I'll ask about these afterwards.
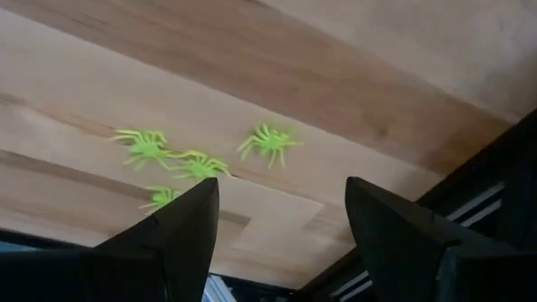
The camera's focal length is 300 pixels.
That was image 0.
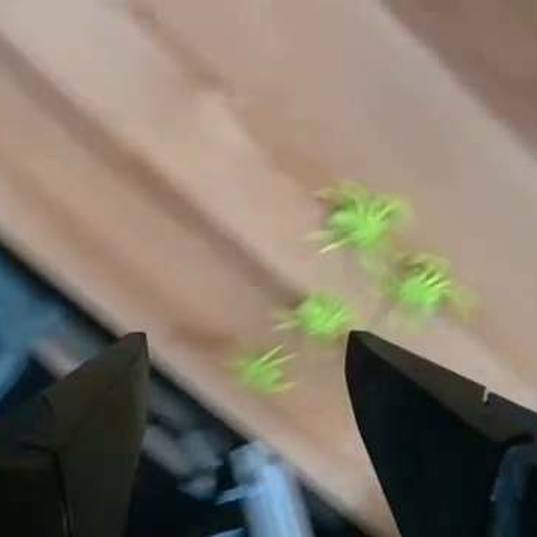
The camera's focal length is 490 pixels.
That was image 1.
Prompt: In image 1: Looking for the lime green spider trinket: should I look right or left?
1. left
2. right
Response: 2

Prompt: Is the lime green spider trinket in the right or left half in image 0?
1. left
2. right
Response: 1

